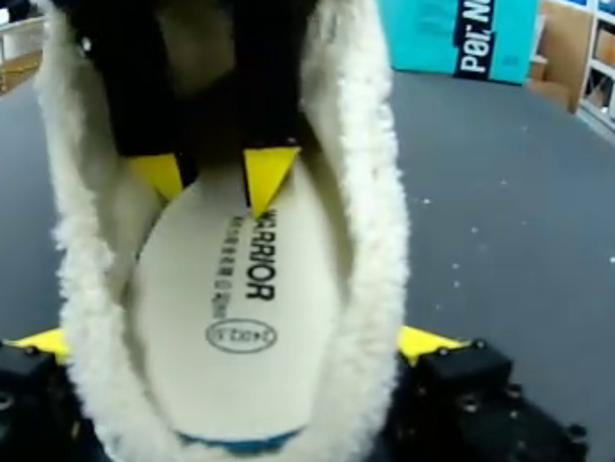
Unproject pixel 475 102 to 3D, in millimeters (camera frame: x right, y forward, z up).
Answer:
(178, 343, 123)

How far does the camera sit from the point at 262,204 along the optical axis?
134mm

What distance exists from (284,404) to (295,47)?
0.330 feet

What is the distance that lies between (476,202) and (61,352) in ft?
0.648

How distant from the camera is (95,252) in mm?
78

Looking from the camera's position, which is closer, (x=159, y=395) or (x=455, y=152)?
(x=159, y=395)

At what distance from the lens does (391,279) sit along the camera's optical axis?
0.246 ft

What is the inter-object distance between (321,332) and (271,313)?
0.014 metres

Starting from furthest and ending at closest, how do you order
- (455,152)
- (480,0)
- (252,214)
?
(480,0)
(455,152)
(252,214)

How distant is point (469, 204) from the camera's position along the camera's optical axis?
190 millimetres

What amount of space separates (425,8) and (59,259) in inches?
16.99

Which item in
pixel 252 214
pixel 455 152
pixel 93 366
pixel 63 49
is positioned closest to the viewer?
pixel 93 366

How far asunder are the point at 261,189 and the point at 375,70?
6.0 centimetres

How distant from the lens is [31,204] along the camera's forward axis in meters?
0.157

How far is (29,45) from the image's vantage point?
2198 mm

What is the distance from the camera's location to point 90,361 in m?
0.061

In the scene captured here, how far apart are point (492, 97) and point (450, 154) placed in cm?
20.7

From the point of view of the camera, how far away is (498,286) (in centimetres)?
14.3

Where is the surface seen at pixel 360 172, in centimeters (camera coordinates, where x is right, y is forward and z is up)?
(1.3, 8.8, 1.4)

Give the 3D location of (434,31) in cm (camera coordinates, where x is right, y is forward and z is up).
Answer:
(16.2, 38.3, 22.7)

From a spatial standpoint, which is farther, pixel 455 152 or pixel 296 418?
pixel 455 152

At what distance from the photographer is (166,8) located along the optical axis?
103 millimetres
